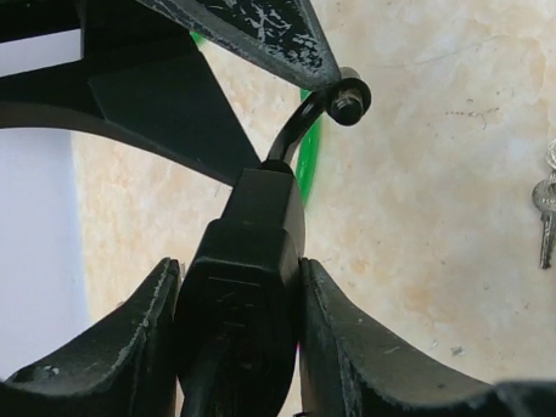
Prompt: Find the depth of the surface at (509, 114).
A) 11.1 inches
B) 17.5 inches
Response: A

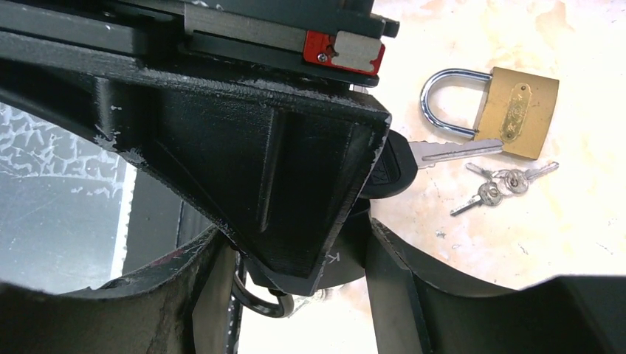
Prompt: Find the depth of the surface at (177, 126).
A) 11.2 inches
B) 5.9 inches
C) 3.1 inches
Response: C

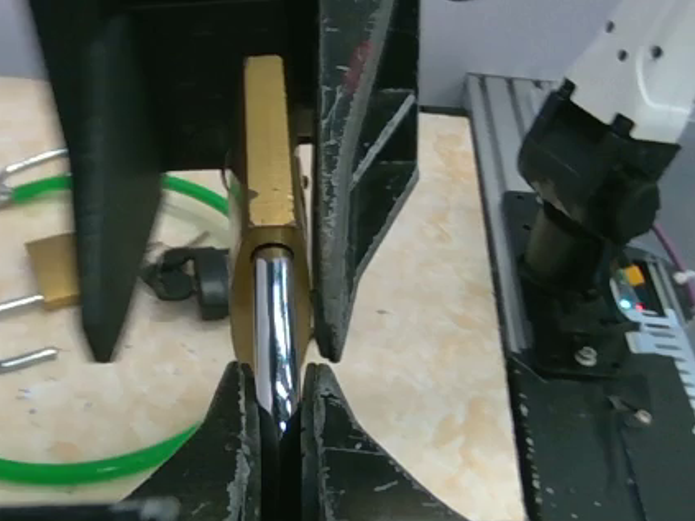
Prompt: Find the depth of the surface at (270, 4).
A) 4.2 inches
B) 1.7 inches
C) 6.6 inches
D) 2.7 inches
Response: C

